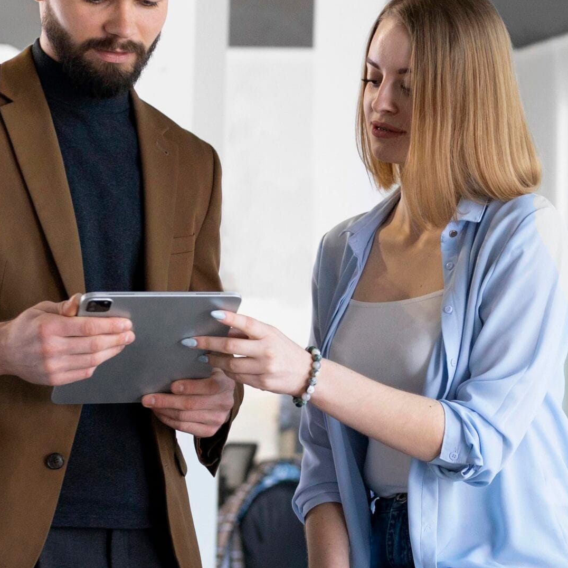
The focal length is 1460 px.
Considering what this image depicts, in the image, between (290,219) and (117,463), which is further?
(290,219)

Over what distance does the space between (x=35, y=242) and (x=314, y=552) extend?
0.55 meters

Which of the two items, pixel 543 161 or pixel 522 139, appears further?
pixel 543 161

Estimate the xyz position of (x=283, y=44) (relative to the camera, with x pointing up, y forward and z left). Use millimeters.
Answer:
(1817, 11300, 1)

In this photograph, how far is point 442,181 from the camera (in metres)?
1.82

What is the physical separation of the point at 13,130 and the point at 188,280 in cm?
30

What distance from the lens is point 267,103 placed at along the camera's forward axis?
37.3 feet

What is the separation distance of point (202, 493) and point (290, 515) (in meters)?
1.21

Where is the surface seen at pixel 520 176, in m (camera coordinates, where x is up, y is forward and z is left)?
(0.13, 1.85, -0.30)

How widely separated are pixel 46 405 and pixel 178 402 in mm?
150

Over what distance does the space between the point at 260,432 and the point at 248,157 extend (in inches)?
83.5

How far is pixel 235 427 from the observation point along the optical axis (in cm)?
1120

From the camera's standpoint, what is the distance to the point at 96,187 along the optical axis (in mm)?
1822

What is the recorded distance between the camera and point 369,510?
1883mm

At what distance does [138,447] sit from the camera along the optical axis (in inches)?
69.7

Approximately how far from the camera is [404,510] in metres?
1.82

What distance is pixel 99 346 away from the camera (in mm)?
1458

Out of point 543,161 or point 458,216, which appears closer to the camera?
point 458,216

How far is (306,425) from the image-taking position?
199 cm

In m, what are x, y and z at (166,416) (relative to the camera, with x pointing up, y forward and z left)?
(-0.15, 1.68, 0.14)

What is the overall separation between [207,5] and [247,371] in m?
2.94
